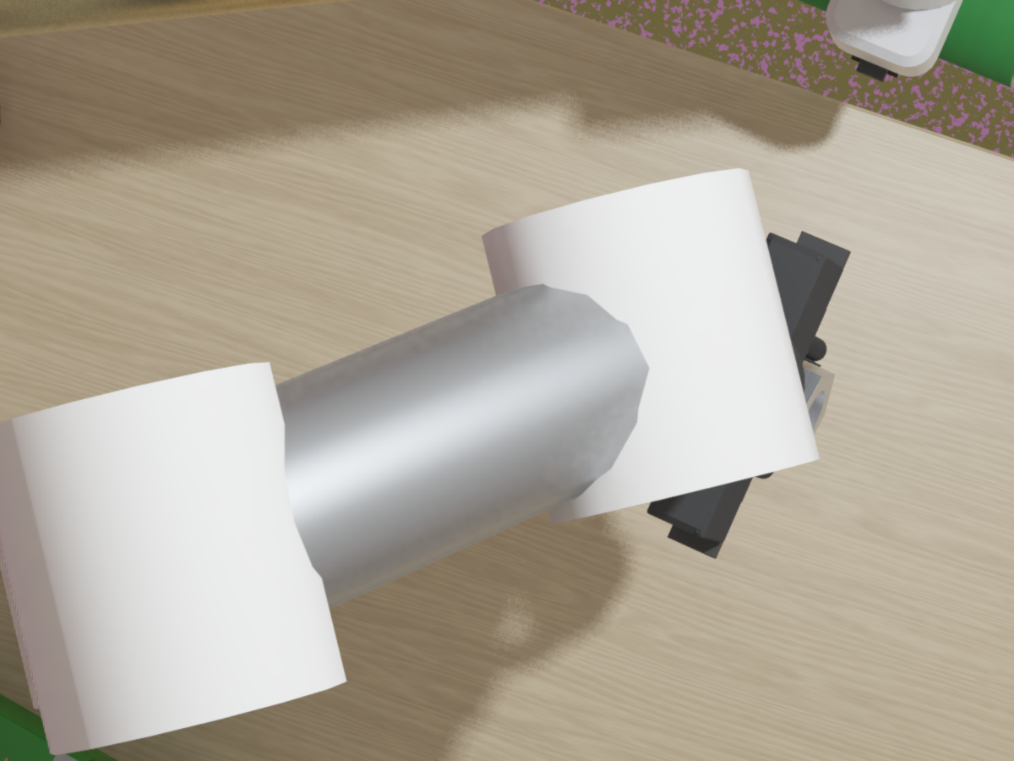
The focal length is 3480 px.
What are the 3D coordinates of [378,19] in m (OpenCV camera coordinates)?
(-0.065, -0.183, 1.764)

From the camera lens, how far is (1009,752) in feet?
5.750

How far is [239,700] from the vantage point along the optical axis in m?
1.047

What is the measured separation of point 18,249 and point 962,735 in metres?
0.536

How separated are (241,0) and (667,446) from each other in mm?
304

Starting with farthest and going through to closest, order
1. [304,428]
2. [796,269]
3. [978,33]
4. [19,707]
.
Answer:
[19,707], [978,33], [796,269], [304,428]

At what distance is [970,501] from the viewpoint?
1757 mm

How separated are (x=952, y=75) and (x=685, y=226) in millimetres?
1570

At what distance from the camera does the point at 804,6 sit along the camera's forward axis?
2699 millimetres

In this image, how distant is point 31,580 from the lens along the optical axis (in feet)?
3.486

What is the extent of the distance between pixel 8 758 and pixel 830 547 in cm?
42.3

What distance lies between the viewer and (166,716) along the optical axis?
1.043m

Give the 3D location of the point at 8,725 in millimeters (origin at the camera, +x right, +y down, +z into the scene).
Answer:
(-242, 167, 1684)

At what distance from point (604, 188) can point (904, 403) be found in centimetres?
18.6

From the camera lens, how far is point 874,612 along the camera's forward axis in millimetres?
1755

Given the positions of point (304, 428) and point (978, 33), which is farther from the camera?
point (978, 33)

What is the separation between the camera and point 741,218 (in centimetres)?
118.2

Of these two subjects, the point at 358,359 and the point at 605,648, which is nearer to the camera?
the point at 358,359

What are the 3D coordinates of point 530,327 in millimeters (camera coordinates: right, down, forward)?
(8, -17, 1147)

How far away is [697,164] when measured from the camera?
69.37 inches

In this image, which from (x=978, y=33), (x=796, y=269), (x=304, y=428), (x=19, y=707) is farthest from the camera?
(x=19, y=707)

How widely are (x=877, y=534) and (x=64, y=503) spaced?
777mm

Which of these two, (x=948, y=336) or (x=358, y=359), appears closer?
(x=358, y=359)
